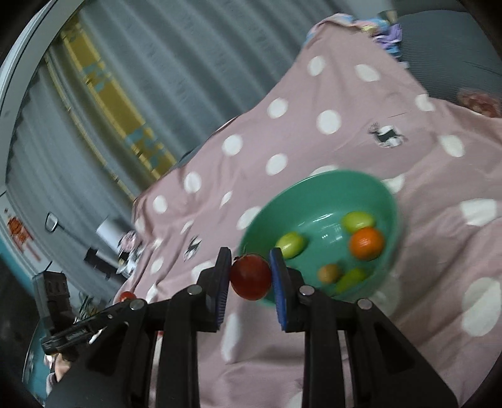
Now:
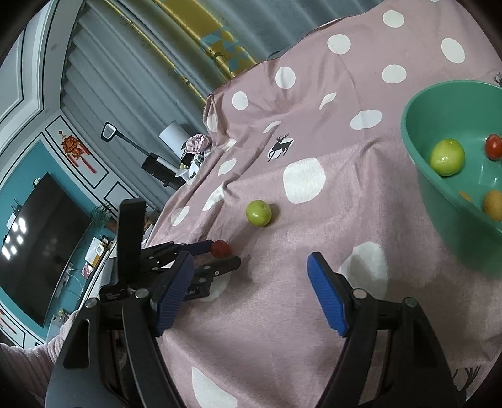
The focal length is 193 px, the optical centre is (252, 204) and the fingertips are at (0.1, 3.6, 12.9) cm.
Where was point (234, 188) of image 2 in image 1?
[163, 285]
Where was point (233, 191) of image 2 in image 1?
[163, 288]
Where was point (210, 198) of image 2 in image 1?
[148, 294]
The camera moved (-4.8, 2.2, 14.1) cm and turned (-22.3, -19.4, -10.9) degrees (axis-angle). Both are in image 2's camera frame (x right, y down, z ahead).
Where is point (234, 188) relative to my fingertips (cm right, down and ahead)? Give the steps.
Same point in image 1: (163, 285)
Lens distortion: too large to triangulate
Depth ≈ 36.4 cm
Right of the camera = (x - centre x) · depth / focal length = (234 - 252) · 36.4 / 193 = -3.4 cm
Down from the camera = (y - centre y) · depth / focal length = (188 - 204) · 36.4 / 193 = -3.0 cm
Offset = (right, down, depth) - fingertips = (-3.4, -3.0, 36.4) - (0.1, 3.6, 12.9) = (-3.5, -6.6, 23.5) cm
Would closing now pinch that exact spot? no
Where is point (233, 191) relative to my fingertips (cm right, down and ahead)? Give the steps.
Same point in image 1: (163, 288)
Lens distortion: too large to triangulate
Depth ≈ 36.6 cm
Right of the camera = (x - centre x) · depth / focal length = (233 - 252) · 36.6 / 193 = -3.6 cm
Down from the camera = (y - centre y) · depth / focal length = (191 - 204) · 36.6 / 193 = -2.5 cm
Offset = (right, down, depth) - fingertips = (-3.6, -2.5, 36.6) - (0.1, 3.6, 12.9) = (-3.7, -6.1, 23.7) cm
Would closing now pinch that exact spot? no
